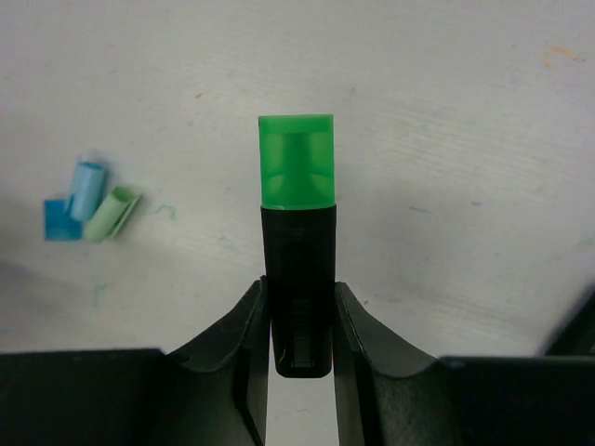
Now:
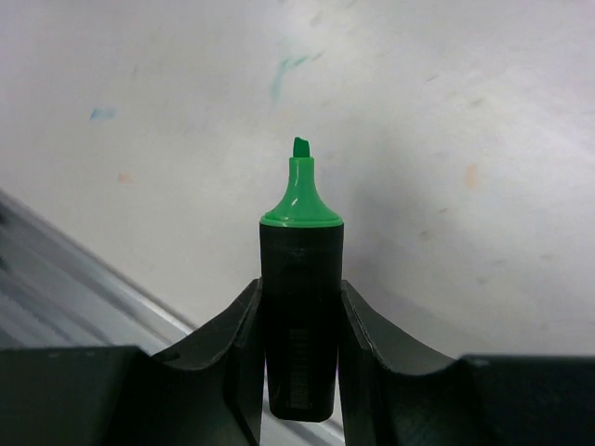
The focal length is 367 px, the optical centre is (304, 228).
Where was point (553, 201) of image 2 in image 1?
hidden
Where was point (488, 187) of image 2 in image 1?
hidden
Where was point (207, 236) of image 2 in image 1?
hidden
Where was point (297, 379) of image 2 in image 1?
moved
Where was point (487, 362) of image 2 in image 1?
on the gripper
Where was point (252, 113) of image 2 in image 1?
[88, 317]
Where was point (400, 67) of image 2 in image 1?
[156, 281]
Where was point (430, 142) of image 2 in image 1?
[184, 320]
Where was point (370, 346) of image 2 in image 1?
on the gripper
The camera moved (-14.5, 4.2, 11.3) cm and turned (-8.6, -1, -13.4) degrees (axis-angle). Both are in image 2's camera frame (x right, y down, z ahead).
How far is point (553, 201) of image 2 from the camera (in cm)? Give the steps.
Same point in image 1: hidden, so can't triangulate
Depth by eye ≈ 14.9 cm
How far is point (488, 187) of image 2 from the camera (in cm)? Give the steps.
Same point in image 1: hidden, so can't triangulate
Depth by eye ≈ 15.5 cm
